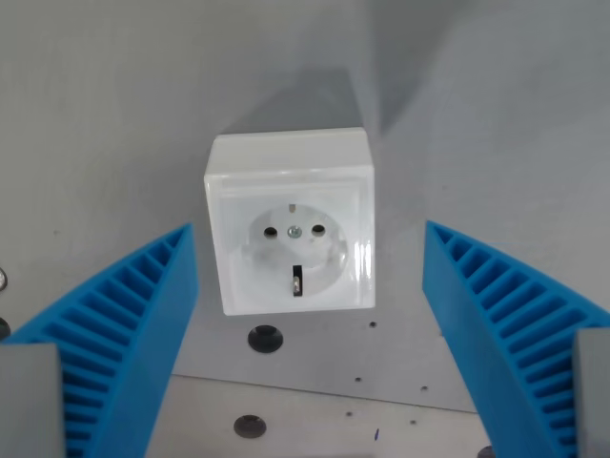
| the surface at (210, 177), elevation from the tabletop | 4.5 centimeters |
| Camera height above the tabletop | 23.6 centimeters |
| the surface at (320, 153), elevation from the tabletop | 3.0 centimeters |
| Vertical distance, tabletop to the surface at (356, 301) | 4.7 centimeters |
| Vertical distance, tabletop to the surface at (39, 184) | 0.0 centimeters |
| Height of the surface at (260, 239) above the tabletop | 3.2 centimeters |
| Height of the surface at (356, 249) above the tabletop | 4.8 centimeters |
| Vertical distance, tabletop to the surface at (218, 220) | 4.7 centimeters |
